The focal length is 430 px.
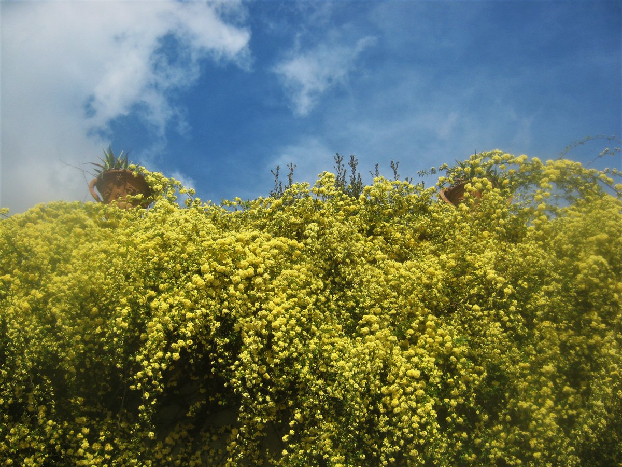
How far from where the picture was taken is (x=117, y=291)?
18.5 feet

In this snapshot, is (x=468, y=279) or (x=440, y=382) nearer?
(x=440, y=382)

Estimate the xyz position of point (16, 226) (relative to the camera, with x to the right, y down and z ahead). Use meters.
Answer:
(-4.60, -0.11, 6.72)

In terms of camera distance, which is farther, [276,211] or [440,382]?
[276,211]

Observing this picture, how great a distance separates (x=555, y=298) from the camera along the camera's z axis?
547cm

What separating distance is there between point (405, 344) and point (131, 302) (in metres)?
3.67

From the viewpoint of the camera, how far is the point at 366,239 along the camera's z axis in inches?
315

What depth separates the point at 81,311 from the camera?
5660 millimetres

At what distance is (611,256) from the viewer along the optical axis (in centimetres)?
539

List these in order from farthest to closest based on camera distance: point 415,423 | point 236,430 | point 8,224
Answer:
1. point 8,224
2. point 236,430
3. point 415,423

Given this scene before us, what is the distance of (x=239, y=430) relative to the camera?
6121 millimetres

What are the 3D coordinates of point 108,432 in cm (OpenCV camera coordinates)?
(-260, 255, 553)

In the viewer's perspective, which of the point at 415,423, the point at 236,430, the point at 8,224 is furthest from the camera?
the point at 8,224

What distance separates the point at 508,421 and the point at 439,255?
3.02 meters

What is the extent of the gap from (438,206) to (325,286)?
2998mm

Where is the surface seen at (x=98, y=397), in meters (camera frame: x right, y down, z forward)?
(-2.89, 2.23, 5.85)

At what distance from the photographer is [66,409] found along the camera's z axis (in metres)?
5.62

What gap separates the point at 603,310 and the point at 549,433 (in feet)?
5.35

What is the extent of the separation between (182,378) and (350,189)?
6.93 m

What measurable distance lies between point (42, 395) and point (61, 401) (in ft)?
0.95

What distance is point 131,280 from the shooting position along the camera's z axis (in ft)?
18.8

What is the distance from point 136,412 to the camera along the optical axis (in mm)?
6480

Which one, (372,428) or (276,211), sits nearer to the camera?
(372,428)
